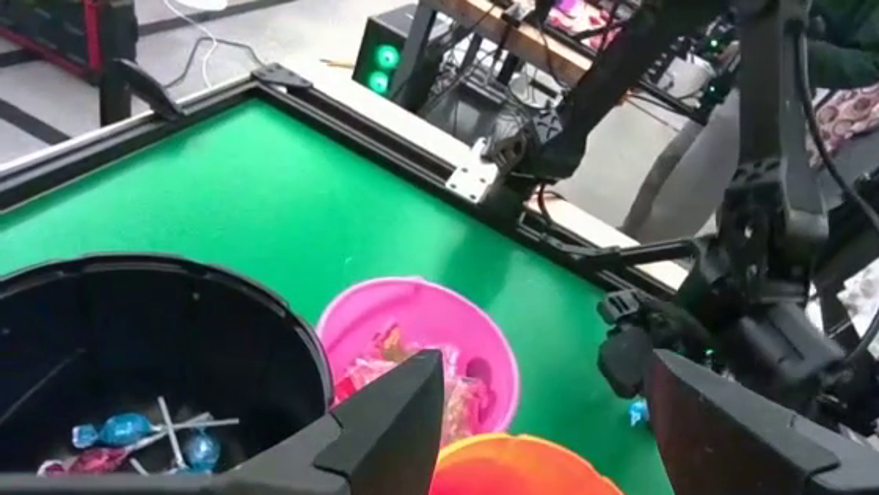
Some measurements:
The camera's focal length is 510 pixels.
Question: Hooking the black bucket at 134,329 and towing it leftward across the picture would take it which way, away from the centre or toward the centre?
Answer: away from the centre

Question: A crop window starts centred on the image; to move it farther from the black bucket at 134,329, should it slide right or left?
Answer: right

